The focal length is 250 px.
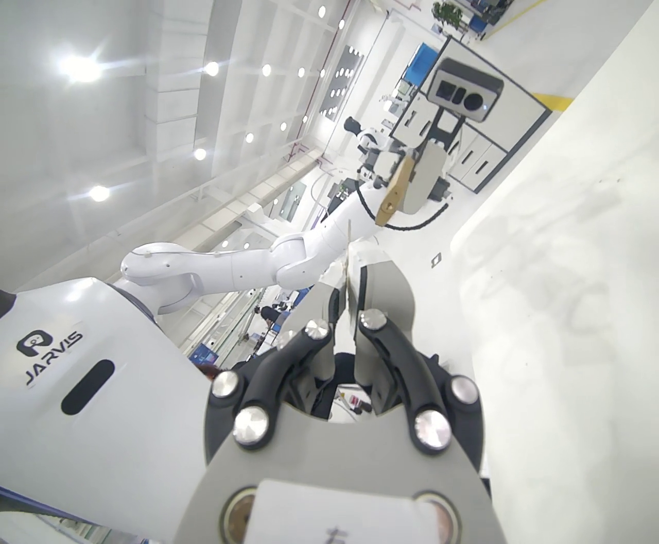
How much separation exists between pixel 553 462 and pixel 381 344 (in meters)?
0.228

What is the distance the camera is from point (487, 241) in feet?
1.388

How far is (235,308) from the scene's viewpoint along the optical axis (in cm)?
502.2

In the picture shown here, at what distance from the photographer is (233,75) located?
12.094 feet

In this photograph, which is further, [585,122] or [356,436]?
[585,122]

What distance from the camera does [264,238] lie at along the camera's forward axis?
5.252 meters

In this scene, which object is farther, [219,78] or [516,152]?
[219,78]

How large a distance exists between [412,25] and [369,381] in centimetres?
636.5

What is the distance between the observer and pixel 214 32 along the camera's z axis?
318.7cm

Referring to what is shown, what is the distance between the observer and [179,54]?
9.626ft

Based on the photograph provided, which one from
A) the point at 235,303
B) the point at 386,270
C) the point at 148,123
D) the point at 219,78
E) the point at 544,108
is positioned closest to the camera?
the point at 386,270

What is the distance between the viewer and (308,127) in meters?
5.704

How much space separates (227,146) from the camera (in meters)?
4.314

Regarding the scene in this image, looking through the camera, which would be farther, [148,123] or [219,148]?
[219,148]

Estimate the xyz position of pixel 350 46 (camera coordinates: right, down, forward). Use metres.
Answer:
(0.360, -4.368, 5.007)

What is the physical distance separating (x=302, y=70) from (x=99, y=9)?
3512mm

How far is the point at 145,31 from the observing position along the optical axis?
2535mm

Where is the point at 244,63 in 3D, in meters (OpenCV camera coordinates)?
(-1.393, -2.999, 3.724)

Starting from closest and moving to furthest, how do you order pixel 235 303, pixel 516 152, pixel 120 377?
1. pixel 120 377
2. pixel 516 152
3. pixel 235 303

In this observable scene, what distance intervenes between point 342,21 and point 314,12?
2.649 feet

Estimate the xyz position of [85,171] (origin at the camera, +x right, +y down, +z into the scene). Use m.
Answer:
(-2.926, -0.985, 2.678)

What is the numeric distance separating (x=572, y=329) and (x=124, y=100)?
4.101 m

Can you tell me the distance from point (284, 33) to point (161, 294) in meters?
5.273
